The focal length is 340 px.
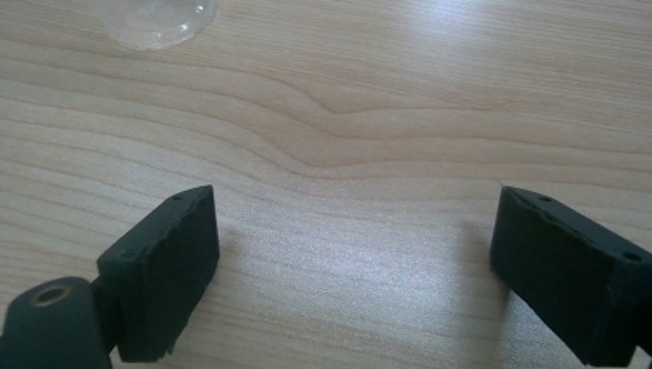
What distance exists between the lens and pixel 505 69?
0.460 feet

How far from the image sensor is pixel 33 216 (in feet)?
0.355

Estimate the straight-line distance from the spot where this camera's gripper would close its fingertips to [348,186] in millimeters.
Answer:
6

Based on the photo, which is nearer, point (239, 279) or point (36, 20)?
point (239, 279)

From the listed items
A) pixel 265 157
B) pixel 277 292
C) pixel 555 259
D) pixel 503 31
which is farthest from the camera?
pixel 503 31

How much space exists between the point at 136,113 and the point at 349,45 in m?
0.092

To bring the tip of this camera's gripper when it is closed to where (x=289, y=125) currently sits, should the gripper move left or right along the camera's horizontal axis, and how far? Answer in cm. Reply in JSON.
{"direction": "left", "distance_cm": 2.2}

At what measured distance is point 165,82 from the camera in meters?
0.136

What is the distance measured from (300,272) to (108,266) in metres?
0.054

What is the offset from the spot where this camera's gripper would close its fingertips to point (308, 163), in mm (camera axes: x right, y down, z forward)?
(-15, -14, 6)

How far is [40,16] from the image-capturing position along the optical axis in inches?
6.13

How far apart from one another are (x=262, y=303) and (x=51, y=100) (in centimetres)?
11.8

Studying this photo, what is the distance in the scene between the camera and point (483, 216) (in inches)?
4.31

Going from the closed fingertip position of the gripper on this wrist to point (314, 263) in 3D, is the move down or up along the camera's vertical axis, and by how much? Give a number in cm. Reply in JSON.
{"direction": "down", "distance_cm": 1.8}

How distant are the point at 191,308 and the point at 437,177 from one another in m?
0.086

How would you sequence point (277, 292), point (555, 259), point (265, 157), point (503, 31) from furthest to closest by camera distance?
1. point (503, 31)
2. point (265, 157)
3. point (277, 292)
4. point (555, 259)

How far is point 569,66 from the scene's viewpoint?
0.141 m

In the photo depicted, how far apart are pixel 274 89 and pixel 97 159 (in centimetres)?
6.9

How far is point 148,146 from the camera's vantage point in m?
0.121

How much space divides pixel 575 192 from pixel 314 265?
93mm

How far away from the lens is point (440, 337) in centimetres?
9.2

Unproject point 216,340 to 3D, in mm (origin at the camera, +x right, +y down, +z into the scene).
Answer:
(-30, 43, 92)

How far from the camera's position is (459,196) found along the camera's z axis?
11.3 centimetres

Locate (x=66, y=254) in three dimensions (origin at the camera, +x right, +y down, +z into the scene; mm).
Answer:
(-80, 22, 102)

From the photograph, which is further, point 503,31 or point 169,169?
point 503,31

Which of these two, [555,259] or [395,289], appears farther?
[395,289]

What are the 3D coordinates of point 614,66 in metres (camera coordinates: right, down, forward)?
(0.123, -0.050, 0.141)
